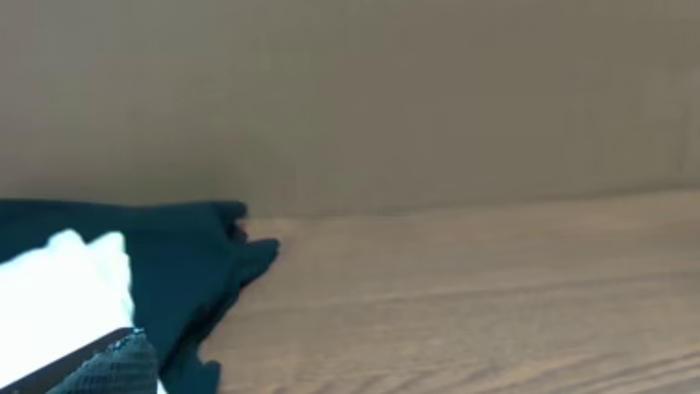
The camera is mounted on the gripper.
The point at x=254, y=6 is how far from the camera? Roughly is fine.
~54 centimetres

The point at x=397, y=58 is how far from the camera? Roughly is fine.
~56 centimetres

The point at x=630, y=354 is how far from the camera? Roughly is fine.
~41 centimetres

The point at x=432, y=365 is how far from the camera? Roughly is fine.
~42 centimetres

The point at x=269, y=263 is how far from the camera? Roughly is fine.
~56 centimetres

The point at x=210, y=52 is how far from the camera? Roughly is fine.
~56 centimetres

